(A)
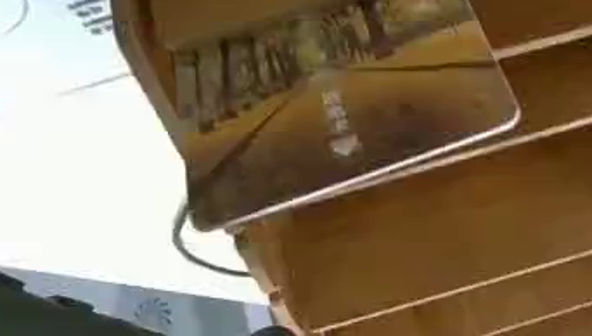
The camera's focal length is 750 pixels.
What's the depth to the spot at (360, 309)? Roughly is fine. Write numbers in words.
Two hundred eight millimetres.
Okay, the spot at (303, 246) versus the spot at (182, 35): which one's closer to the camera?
The spot at (182, 35).
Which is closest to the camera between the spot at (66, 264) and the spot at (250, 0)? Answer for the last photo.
The spot at (250, 0).
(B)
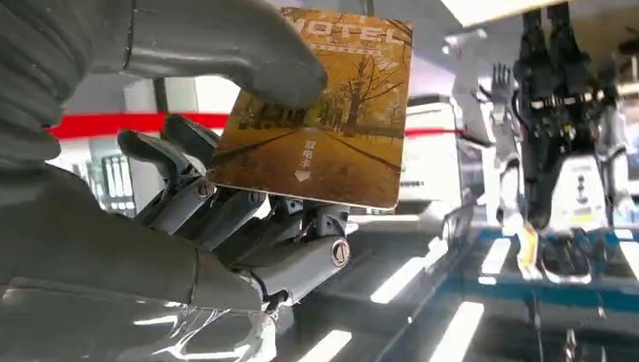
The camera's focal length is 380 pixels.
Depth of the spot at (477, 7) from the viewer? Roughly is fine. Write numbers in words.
Four hundred ninety-seven millimetres.
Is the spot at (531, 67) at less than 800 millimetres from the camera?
No.
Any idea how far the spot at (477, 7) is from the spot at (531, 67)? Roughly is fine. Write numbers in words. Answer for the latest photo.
One thousand six hundred five millimetres.
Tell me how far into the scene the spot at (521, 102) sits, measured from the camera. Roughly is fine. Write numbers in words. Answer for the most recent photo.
One thousand eight hundred sixty-four millimetres.
